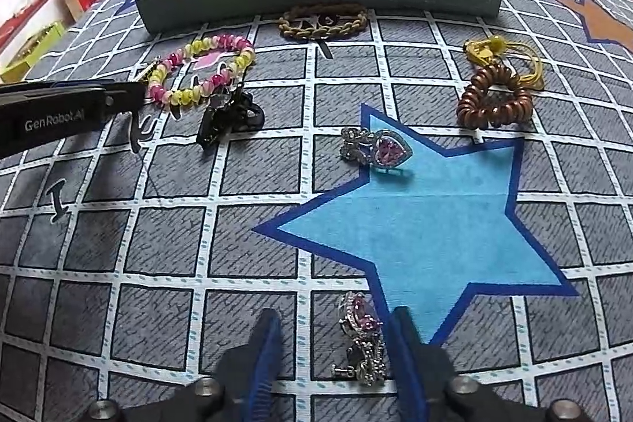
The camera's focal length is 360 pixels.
Q: Width across the heart pendant at column 380, row 151, please.
A: 17 mm
Q: From the image, estimate how long the heart pendant at column 380, row 151 really is.
A) 33 mm
B) 83 mm
C) 52 mm
D) 133 mm
A: A)
Q: I'd like to know the distance between the pink-stone silver pendant at column 362, row 339 and the heart pendant at column 380, row 151.
A) 174 mm
B) 368 mm
C) 39 mm
D) 82 mm
A: D)
Q: If you measured from the camera, would the pink-stone silver pendant at column 362, row 339 or the heart pendant at column 380, row 151 be closer?
A) the heart pendant
B) the pink-stone silver pendant
A: B)
